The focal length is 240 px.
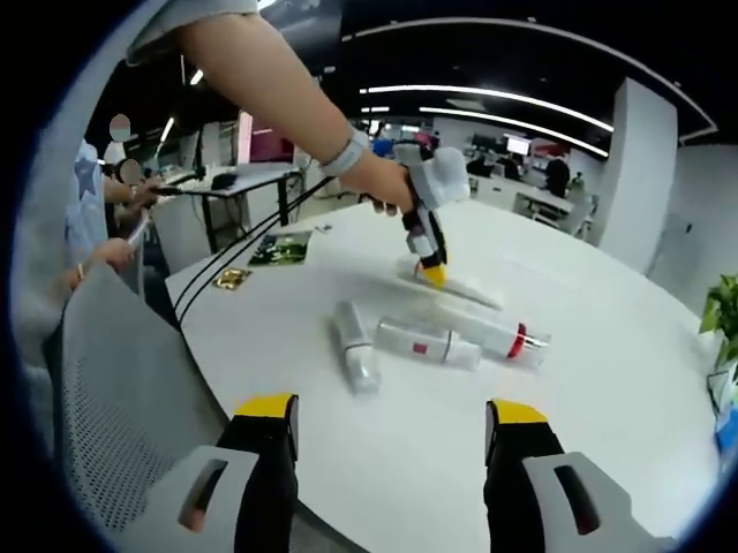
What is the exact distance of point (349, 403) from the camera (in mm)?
215

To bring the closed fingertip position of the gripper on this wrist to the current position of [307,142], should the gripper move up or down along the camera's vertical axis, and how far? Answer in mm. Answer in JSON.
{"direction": "up", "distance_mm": 216}

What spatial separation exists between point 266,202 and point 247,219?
0.219 meters

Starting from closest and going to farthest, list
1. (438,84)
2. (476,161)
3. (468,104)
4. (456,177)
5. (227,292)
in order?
(456,177)
(227,292)
(476,161)
(438,84)
(468,104)

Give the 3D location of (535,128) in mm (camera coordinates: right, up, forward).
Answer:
(3149, 3339, 3512)

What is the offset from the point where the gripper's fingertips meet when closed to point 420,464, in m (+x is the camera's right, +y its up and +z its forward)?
(0.019, -0.094, 0.038)

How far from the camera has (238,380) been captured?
0.216 meters

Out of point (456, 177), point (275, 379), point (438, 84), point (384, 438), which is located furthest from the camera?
point (438, 84)

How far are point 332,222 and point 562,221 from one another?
203.6 centimetres

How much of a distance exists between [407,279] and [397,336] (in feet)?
0.534

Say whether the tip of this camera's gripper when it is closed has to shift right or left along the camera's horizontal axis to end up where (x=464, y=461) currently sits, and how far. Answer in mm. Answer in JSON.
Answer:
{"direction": "right", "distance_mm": 59}

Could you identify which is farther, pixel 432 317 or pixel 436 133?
pixel 436 133

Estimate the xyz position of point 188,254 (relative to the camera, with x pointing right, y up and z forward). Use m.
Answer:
(-1.380, 0.246, 1.300)

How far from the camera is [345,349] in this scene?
245mm

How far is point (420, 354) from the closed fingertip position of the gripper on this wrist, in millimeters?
146

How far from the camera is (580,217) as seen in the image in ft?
4.608

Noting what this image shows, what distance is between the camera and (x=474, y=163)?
223.6 cm

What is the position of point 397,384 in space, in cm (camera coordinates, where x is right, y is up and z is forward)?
(1.4, -9.9, 23.9)

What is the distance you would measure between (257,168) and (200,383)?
0.656 meters

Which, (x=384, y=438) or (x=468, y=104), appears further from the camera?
(x=468, y=104)

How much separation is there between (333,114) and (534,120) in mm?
5570

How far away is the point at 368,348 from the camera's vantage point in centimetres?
24.3

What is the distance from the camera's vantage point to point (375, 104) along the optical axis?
437.7cm

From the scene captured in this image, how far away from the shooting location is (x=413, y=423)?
0.201 meters

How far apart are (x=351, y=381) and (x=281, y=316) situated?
5.54 inches

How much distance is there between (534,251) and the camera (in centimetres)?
59.1

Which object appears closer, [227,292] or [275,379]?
[275,379]
